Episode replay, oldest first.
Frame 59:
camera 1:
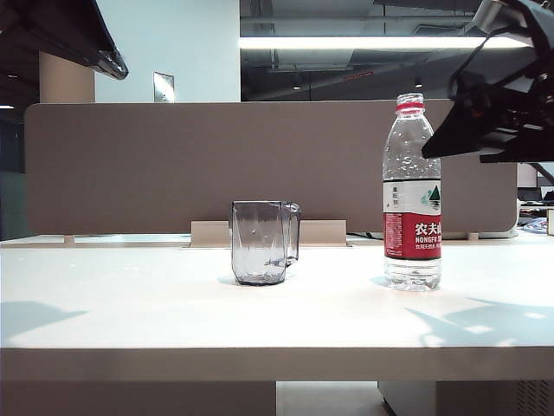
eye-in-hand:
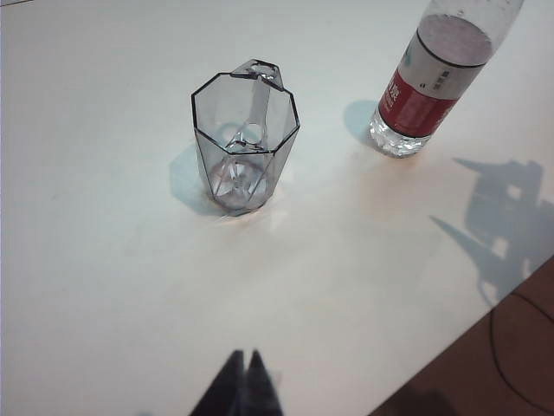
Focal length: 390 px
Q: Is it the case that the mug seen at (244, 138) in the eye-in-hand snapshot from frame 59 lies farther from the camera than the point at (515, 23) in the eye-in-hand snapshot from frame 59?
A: no
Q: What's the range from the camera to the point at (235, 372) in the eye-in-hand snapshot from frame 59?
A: It's about 89 millimetres away.
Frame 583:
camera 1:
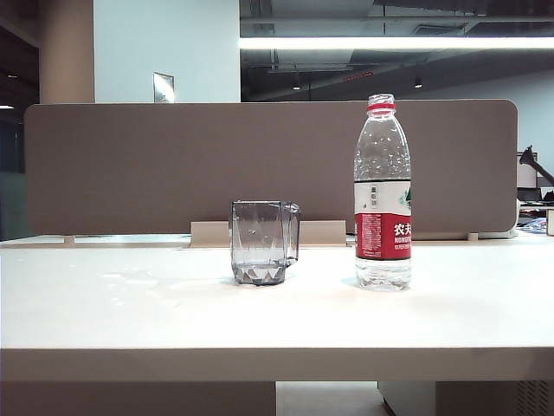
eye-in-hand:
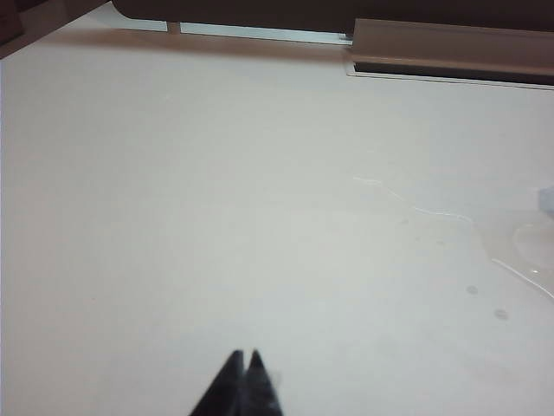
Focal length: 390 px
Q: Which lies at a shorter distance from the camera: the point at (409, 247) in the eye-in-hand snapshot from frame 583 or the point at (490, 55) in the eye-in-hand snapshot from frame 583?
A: The point at (409, 247) in the eye-in-hand snapshot from frame 583 is the nearer one.
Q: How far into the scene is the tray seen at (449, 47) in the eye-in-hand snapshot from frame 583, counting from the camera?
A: 654 millimetres, roughly.
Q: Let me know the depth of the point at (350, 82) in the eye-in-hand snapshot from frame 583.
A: Somewhere near 569 millimetres.
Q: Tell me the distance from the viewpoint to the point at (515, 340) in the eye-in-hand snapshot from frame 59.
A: The camera is 352 millimetres from the point at (515, 340) in the eye-in-hand snapshot from frame 59.
